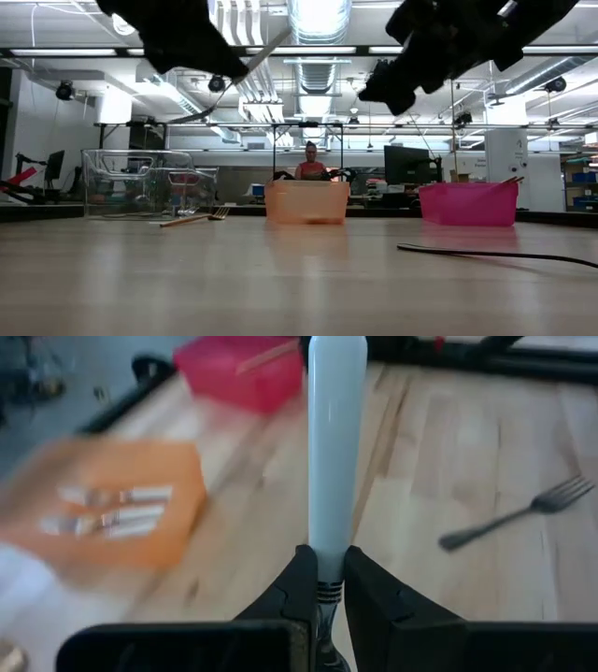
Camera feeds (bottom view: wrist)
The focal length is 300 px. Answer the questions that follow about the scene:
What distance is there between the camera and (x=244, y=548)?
0.308 m

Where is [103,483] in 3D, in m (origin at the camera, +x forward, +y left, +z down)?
(0.375, 0.248, -0.030)

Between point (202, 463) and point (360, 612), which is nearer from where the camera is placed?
point (360, 612)

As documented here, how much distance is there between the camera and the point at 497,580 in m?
0.269

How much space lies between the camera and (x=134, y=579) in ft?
0.959

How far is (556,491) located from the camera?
1.075 feet

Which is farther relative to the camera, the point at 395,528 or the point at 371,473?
the point at 371,473

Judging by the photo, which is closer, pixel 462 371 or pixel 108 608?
pixel 108 608

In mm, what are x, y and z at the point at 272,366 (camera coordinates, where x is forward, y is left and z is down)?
(446, 43, -208)

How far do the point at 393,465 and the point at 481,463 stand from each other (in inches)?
4.19

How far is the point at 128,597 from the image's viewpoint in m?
0.282

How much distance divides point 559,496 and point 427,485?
0.136 metres

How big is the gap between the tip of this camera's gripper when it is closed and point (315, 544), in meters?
0.014

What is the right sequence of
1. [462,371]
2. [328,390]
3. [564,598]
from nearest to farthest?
[328,390] → [564,598] → [462,371]

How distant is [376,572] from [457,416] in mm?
421

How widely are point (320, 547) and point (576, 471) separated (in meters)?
0.402

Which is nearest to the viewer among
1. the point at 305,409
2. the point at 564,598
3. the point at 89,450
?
the point at 564,598

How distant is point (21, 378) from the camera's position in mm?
2377

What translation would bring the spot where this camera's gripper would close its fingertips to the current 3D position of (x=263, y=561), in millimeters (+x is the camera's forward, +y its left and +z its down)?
(188, 48, 35)

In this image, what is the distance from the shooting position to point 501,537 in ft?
0.972

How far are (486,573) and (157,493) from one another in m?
0.353

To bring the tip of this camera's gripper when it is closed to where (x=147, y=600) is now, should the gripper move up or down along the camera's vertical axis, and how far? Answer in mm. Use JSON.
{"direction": "down", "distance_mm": 68}

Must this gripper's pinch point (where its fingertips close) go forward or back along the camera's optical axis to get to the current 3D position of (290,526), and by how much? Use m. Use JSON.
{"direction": "forward", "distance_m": 0.212}

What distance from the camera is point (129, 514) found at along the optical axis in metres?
0.336

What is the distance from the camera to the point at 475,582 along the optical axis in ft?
0.884

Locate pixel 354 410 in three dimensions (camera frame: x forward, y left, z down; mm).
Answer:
(82, -14, -26)

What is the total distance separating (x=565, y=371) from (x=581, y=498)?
0.259 m
